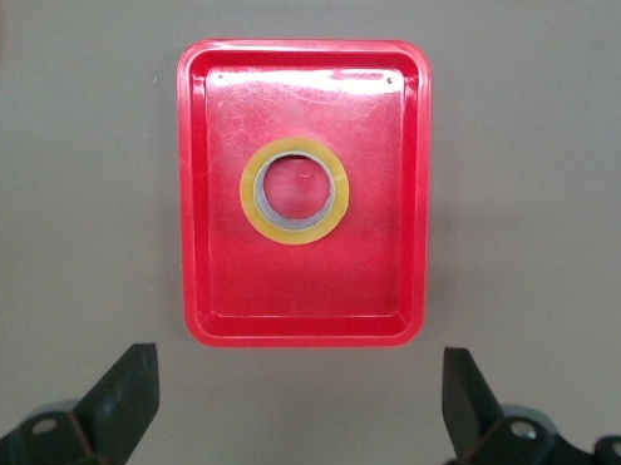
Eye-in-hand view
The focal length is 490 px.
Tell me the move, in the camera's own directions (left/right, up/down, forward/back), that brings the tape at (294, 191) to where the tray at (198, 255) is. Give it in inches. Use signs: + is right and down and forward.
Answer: (-4.1, 2.8, -0.6)
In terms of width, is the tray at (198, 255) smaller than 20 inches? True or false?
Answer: true
